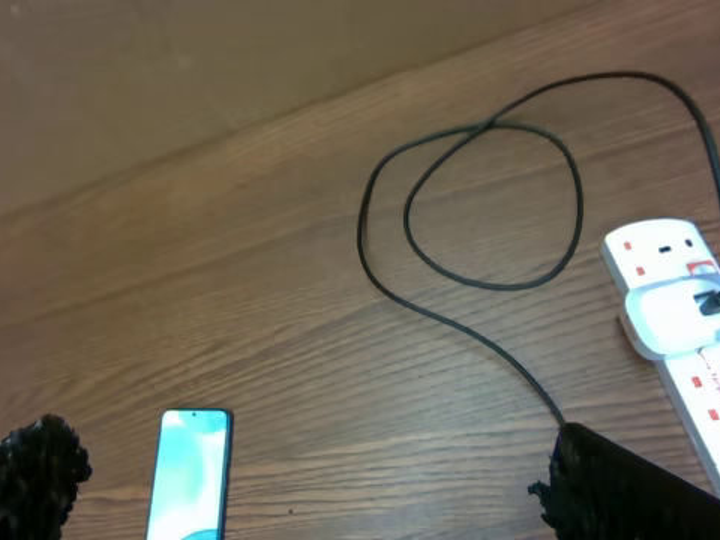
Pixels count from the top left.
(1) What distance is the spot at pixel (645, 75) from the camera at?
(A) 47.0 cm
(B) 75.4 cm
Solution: (A) 47.0 cm
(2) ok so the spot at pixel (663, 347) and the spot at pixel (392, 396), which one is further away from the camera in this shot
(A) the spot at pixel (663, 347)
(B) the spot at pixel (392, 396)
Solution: (B) the spot at pixel (392, 396)
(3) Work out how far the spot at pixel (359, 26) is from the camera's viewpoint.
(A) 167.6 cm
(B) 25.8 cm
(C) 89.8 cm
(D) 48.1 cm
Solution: (D) 48.1 cm
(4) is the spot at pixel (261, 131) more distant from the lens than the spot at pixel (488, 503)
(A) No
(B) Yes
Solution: (B) Yes
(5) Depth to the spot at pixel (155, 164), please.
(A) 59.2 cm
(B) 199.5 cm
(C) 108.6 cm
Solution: (A) 59.2 cm
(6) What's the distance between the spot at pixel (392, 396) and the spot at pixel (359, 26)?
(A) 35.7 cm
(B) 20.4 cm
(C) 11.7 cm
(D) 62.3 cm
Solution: (A) 35.7 cm
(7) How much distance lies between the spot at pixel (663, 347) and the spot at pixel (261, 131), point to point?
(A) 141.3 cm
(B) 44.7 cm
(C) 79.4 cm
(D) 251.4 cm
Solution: (B) 44.7 cm
